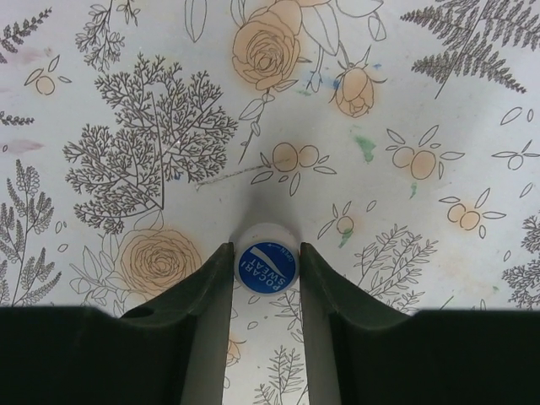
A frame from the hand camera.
* **the point at column 15, row 117 distance from viewpoint:** 14 cm
* **the point at column 309, row 206 camera depth:** 15 cm
* **camera depth of the point at column 248, row 117:** 14 cm
* **camera-to-point at column 521, row 18 distance:** 13 cm
